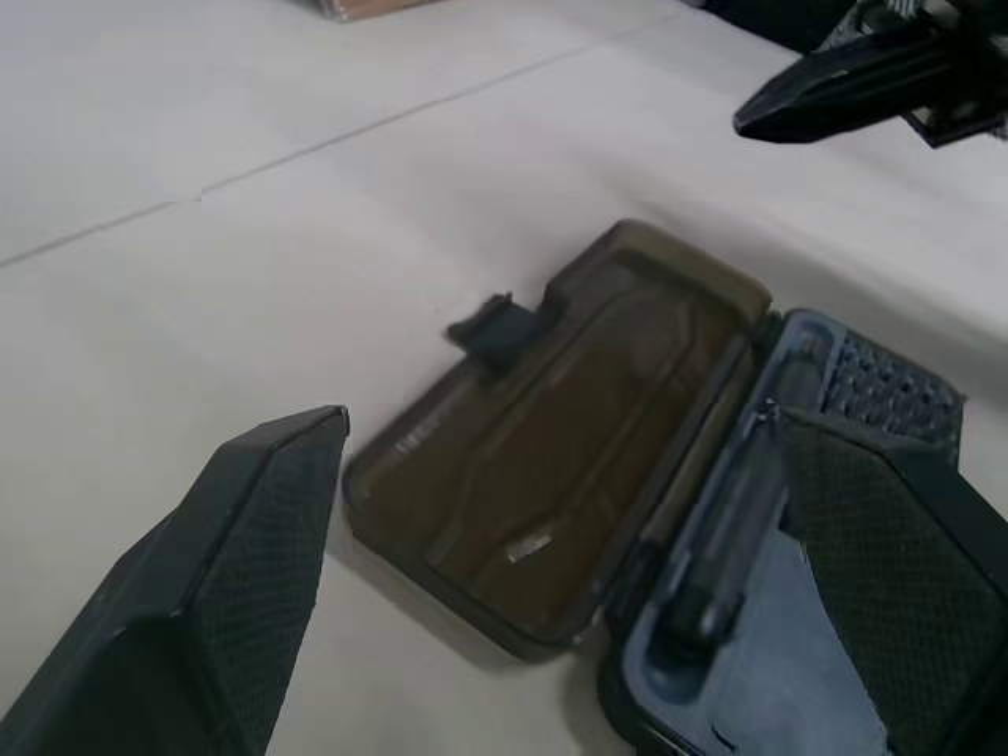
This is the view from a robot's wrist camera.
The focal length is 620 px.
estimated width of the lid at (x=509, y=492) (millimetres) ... 105
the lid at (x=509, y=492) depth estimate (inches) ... 7.4
